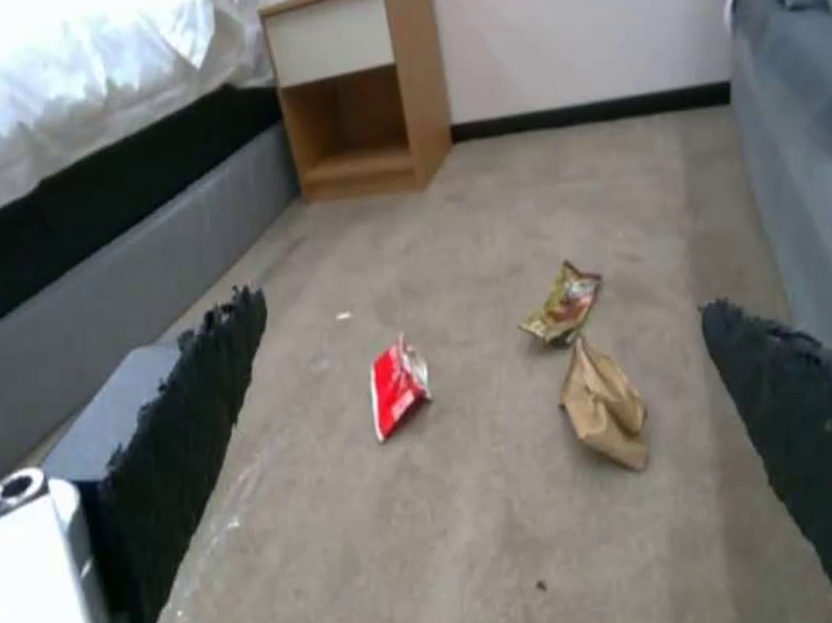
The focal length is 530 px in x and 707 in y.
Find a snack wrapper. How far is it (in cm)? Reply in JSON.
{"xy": [561, 318], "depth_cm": 89.2}
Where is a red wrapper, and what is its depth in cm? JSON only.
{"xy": [399, 388], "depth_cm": 81.4}
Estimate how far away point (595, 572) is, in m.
0.569
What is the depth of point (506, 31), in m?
1.586
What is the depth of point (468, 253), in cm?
116.7
